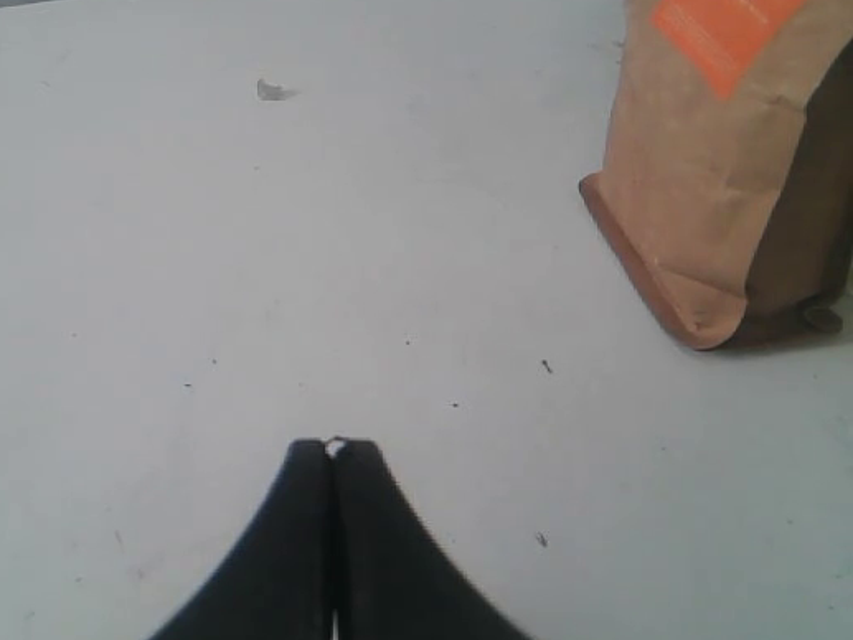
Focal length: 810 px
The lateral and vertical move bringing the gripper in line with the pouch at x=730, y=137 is 0.134 m right and 0.021 m up.
